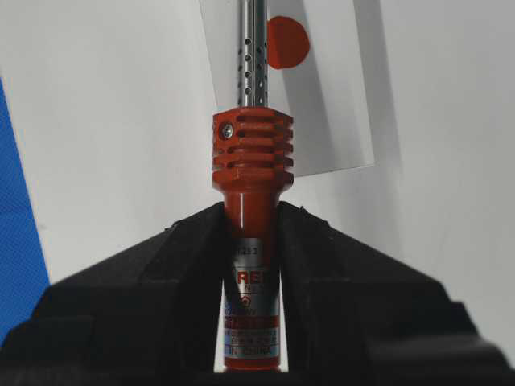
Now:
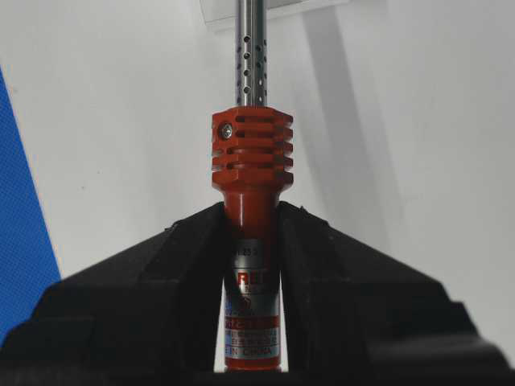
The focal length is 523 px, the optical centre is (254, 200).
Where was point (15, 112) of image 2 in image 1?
[42, 243]
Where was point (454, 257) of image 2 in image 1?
out of view
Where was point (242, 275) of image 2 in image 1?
moved
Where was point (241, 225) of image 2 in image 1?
moved
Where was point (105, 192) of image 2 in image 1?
hidden
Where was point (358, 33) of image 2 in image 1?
[375, 188]
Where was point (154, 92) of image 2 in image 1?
hidden
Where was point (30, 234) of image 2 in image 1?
hidden
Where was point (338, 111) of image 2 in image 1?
hidden
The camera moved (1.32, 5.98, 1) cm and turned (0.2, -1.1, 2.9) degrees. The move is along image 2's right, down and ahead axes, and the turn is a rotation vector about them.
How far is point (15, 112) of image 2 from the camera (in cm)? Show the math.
In image 1: (42, 243)
Lens distortion: small
With the camera's turn undone = (42, 243) rotated by (-0.2, 1.1, -2.9) degrees = (56, 255)
Disparity in y = 255 - 112 = 143 px
Pixels from centre = 255 - 200 = 55 px
Depth = (focal length × move down - pixels from centre × move ahead) / disparity = (523 × 5.98 - 55 × 1) / 143 = (3127.54 - 55) / 143 = 3072.54 / 143 = 21.5 cm
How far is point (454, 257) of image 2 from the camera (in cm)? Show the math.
In image 1: out of view, so can't triangulate
Estimated depth ≈ 21.7 cm
